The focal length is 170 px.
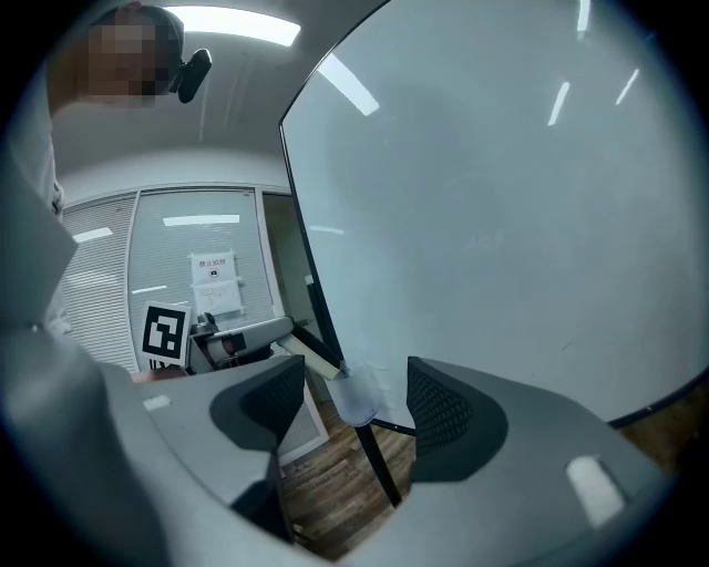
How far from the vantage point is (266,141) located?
5.104 feet

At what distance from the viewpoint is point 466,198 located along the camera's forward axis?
0.483 ft

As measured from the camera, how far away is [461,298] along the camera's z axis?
16.7 centimetres

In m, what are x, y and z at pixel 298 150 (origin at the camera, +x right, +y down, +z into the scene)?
(-0.142, -0.325, 0.346)

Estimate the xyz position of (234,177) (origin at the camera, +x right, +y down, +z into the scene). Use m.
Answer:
(-1.151, -0.975, 1.244)

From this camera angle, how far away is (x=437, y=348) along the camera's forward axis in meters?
0.192

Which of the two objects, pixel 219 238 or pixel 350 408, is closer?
pixel 350 408

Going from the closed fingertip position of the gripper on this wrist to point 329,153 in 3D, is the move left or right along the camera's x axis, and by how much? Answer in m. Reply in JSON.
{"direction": "left", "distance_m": 0.042}

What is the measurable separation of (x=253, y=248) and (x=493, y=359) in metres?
1.520

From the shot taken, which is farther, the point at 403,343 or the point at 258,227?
the point at 258,227

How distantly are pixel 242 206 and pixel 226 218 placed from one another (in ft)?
0.626

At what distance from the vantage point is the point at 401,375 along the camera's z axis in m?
0.233

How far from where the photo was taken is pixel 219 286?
39.61 inches

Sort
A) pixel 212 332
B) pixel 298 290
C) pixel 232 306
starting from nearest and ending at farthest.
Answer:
pixel 212 332, pixel 232 306, pixel 298 290

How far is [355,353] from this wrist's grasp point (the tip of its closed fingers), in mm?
210

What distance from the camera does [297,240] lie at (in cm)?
163.4

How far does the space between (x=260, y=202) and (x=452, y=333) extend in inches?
68.69

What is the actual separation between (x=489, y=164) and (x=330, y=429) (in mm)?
1855

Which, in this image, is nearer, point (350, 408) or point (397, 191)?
point (397, 191)

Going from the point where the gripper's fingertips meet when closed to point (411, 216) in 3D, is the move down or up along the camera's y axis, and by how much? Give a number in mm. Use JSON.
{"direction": "up", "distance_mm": 131}

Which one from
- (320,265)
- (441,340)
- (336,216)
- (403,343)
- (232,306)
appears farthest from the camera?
(232,306)

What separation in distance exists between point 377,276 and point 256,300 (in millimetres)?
1214

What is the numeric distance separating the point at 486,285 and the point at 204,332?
305mm

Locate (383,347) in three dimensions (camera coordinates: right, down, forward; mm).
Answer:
(45, 106, 250)

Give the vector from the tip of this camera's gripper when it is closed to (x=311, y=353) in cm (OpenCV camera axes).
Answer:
(-5.2, 4.7, 10.6)

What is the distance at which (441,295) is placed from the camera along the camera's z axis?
0.598 ft

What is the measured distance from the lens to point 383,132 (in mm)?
194
